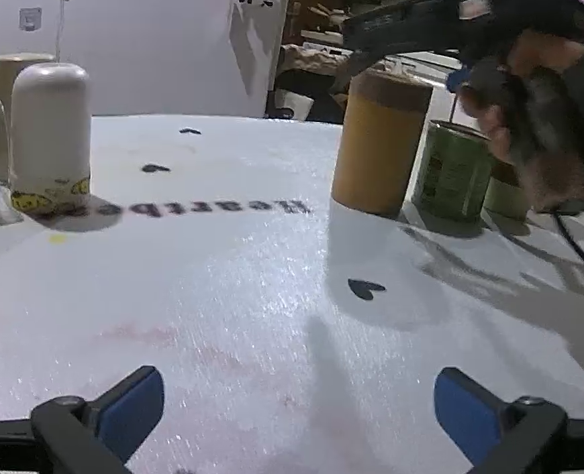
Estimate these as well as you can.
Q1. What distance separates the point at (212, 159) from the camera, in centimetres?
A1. Somewhere near 51.9 cm.

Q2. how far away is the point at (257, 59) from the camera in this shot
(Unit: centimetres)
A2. Estimated at 132.4 cm.

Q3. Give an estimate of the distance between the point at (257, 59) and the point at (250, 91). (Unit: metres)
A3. Close to 0.094 m.

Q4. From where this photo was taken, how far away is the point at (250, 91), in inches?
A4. The point at (250, 91) sits about 53.4 in away.

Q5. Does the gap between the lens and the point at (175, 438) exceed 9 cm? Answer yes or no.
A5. Yes

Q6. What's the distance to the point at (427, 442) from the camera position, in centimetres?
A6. 18.7 cm from the camera.

